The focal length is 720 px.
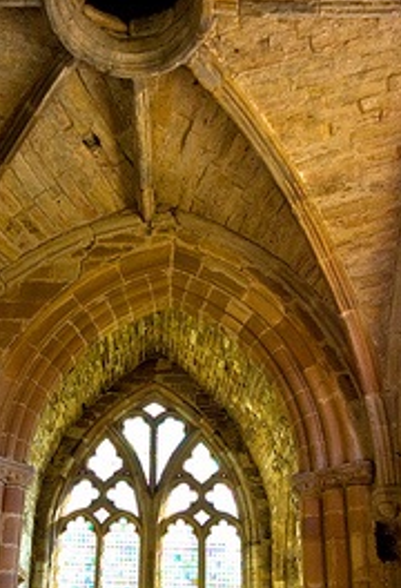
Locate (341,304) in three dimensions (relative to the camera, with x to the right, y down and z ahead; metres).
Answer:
(1.28, 0.13, 6.87)

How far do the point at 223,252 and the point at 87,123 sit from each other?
1916 mm

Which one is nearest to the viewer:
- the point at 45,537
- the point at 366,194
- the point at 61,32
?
the point at 61,32

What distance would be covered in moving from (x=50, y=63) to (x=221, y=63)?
1390 millimetres

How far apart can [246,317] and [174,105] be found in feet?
7.42

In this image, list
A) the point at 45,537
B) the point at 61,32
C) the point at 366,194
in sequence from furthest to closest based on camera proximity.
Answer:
the point at 45,537, the point at 366,194, the point at 61,32

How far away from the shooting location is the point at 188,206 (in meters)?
7.54

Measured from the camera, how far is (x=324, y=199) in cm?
673

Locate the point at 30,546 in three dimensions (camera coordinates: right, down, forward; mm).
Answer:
(-2910, 4332, 11582)

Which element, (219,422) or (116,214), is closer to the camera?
(116,214)

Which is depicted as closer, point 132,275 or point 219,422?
point 132,275

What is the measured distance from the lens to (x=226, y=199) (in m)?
7.29

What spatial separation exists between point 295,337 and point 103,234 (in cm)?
221

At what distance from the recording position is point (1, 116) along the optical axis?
252 inches

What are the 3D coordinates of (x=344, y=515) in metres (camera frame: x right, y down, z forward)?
(1.27, 1.98, 6.35)

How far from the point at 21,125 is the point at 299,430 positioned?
3798 millimetres

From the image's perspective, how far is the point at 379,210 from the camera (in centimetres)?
671

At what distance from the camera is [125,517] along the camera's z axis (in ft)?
41.5

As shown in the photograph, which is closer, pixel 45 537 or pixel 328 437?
pixel 328 437

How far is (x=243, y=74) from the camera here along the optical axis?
6.22m

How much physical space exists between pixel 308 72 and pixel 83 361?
270 inches

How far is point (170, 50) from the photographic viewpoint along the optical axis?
585 cm

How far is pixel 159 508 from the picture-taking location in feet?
41.8
